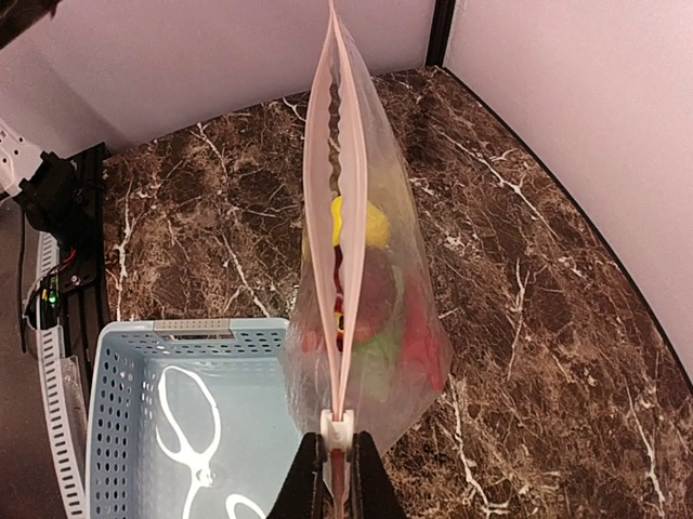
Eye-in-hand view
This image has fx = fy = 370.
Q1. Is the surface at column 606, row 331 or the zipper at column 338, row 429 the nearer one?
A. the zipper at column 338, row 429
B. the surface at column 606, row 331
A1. A. the zipper at column 338, row 429

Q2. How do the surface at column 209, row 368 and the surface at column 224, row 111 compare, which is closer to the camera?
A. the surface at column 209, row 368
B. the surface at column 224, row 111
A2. A. the surface at column 209, row 368

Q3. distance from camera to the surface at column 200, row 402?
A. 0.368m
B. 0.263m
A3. A. 0.368m

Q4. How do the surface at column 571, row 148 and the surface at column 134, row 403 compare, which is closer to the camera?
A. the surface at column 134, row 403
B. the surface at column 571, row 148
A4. A. the surface at column 134, row 403

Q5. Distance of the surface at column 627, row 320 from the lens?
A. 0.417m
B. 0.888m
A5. A. 0.417m

